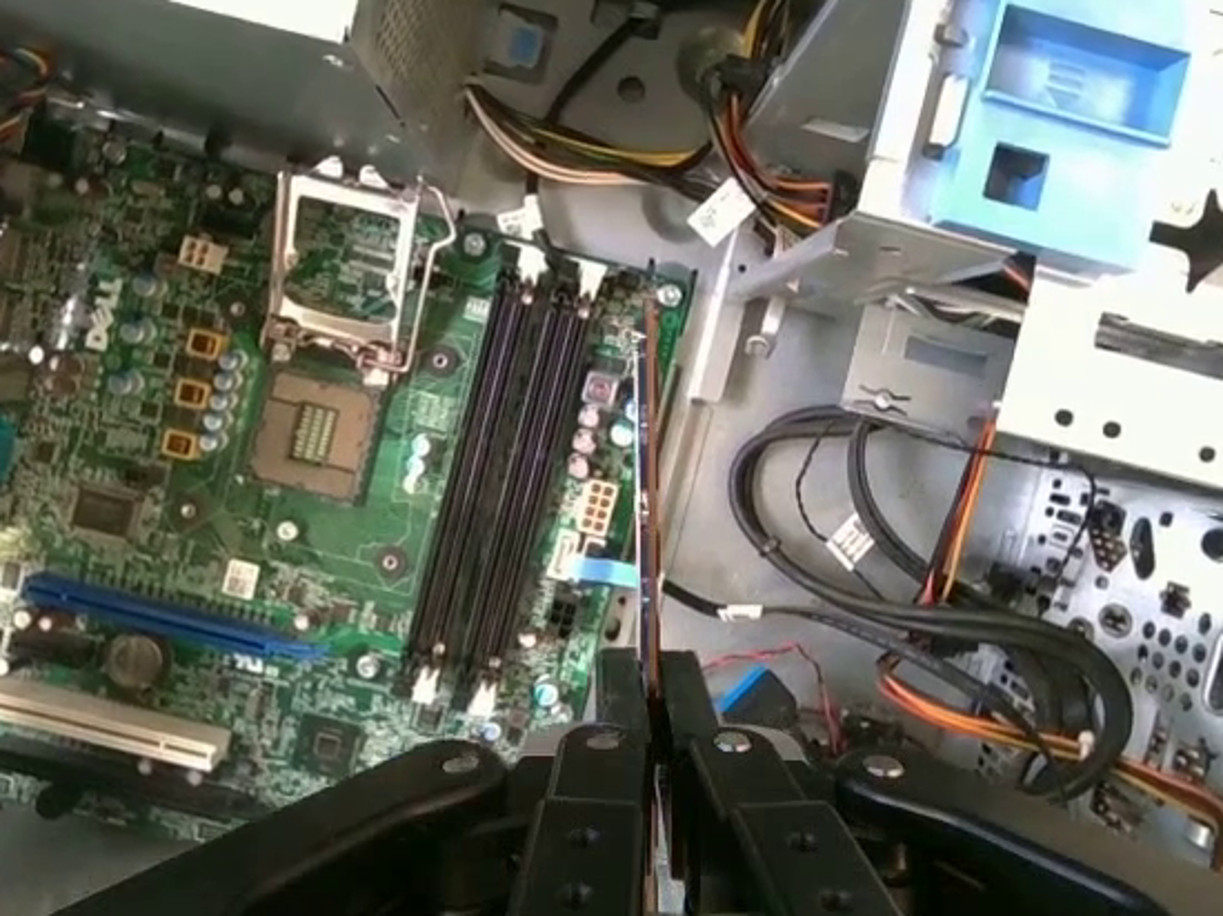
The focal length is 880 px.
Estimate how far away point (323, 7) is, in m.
0.171
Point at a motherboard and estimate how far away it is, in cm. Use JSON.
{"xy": [299, 434], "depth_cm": 31.4}
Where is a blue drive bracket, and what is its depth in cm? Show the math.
Pixel: (1079, 1)
Opposite edges: (953, 19), (1186, 75)
Size in the image = √((1186 − 953)² + (75 − 19)²) = 240 px
Real size ≈ 4.4 cm
Distance = focal length × real size ÷ size in the image = 880 × 4.4 ÷ 240 = 16.1 cm
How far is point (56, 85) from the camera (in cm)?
28.7
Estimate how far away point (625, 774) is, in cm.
10.1
